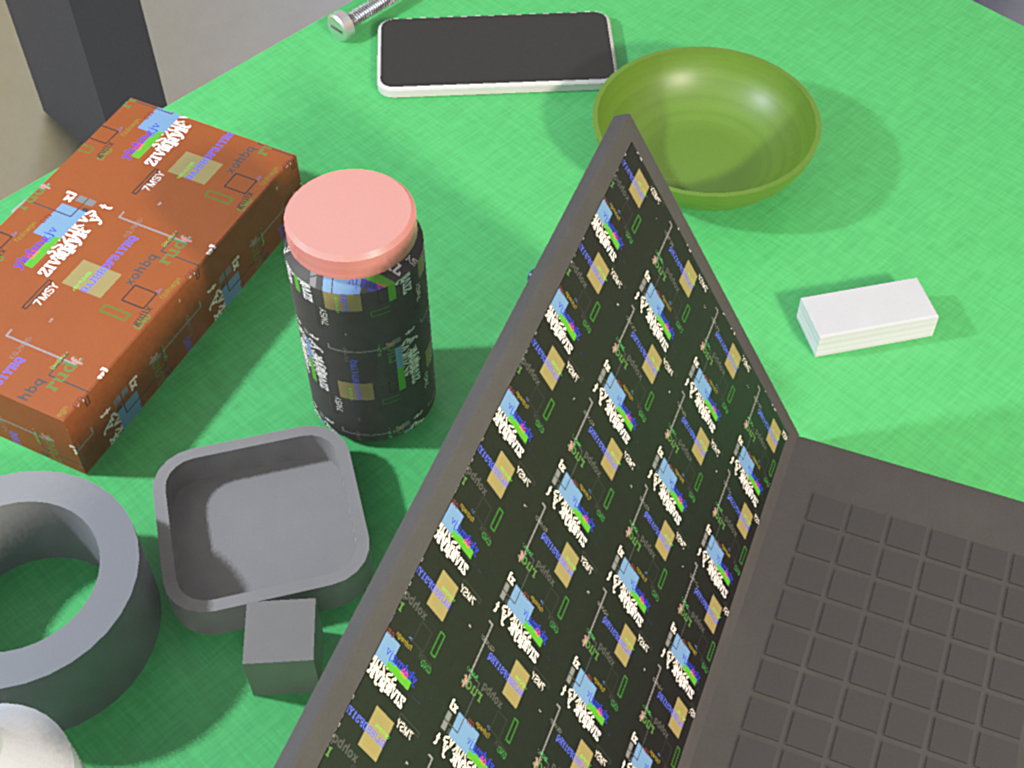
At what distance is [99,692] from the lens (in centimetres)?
60.1

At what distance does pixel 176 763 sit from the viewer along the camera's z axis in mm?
595

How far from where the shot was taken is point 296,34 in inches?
35.95

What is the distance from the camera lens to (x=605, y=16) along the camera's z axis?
90.9cm

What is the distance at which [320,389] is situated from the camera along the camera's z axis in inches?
26.69

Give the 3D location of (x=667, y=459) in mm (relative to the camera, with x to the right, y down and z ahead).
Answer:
(65, 32, 581)

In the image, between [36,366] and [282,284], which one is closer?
[36,366]

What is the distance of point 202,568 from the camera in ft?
2.142

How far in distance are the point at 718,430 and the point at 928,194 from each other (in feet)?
0.918

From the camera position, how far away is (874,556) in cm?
64.3

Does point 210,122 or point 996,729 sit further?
point 210,122

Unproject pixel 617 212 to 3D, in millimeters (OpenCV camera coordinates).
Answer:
(43, -70, 562)

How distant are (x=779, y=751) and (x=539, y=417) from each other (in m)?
0.192

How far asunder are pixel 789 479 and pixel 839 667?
0.102 metres

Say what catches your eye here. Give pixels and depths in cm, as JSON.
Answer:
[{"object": "box", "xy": [127, 271], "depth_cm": 71.6}, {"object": "tray", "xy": [260, 526], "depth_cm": 66.7}]

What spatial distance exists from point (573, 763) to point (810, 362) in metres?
0.302

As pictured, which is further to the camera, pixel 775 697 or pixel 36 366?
pixel 36 366

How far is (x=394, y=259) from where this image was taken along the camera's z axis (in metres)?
0.609
